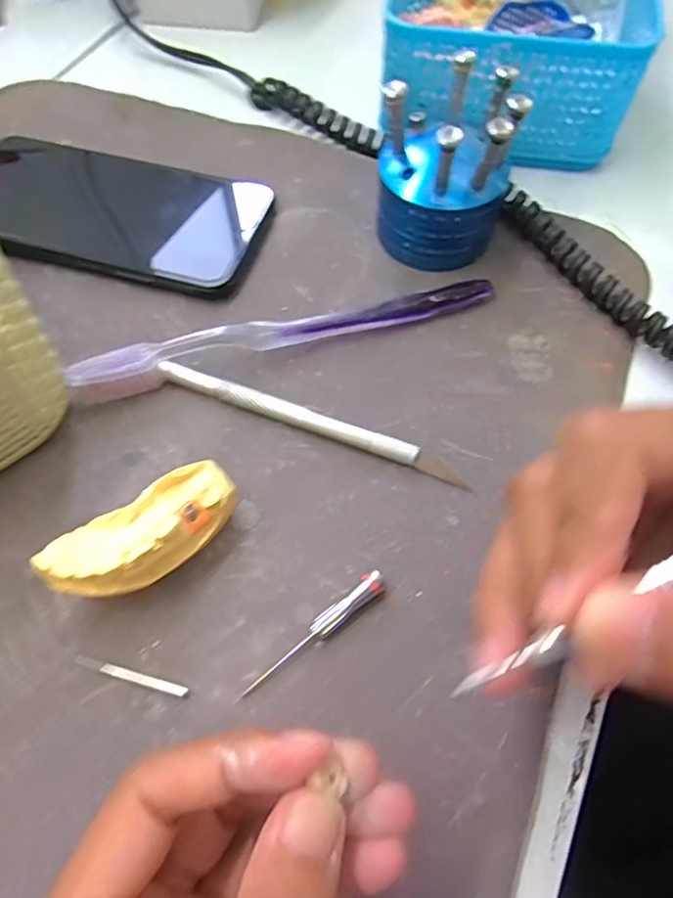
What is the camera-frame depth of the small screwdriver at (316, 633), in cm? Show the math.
Opposite edges: (241, 695), (384, 581)
Physical span across the view ~ 6.3 cm
Span in the image = sqrt((384 - 241)**2 + (695 - 581)**2) = 183 px
Focal length ~ 560 px
Distance from the camera = focal length * physical span / span in the image = 560 * 6.3 / 183 = 19.3 cm
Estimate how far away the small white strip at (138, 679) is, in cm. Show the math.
Opposite edges: (75, 659), (188, 694)
Physical span across the view ~ 4.0 cm
Span in the image = sqrt((188 - 75)**2 + (694 - 659)**2) = 118 px
Distance from the camera = focal length * physical span / span in the image = 560 * 4.0 / 118 = 19.0 cm
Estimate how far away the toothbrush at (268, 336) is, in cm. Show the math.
Opposite edges: (67, 388), (485, 279)
Physical span across the view ~ 18.8 cm
Span in the image = sqrt((485 - 67)**2 + (388 - 279)**2) = 432 px
Distance from the camera = focal length * physical span / span in the image = 560 * 18.8 / 432 = 24.4 cm
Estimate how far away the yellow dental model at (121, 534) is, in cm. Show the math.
Opposite edges: (52, 589), (233, 482)
Physical span across the view ~ 7.4 cm
Span in the image = sqrt((233 - 52)**2 + (589 - 482)**2) = 210 px
Distance from the camera = focal length * physical span / span in the image = 560 * 7.4 / 210 = 19.7 cm
